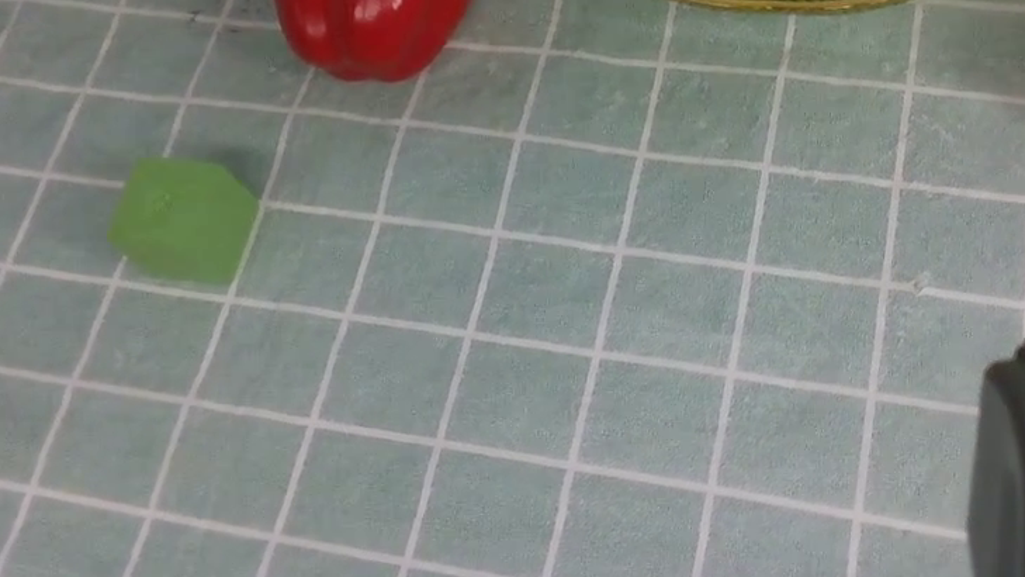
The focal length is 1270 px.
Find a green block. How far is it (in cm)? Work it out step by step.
Position in the image: (186, 210)
Opposite edges: (120, 199), (248, 240)
Apparent span = √((248 - 120)² + (240 - 199)²) = 134 px
Physical span ≈ 4.8 cm
Distance = focal length · physical span / apparent span = 1270 · 4.8 / 134 = 45.5 cm
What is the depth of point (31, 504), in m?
0.456
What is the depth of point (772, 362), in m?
0.439
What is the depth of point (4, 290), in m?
0.499
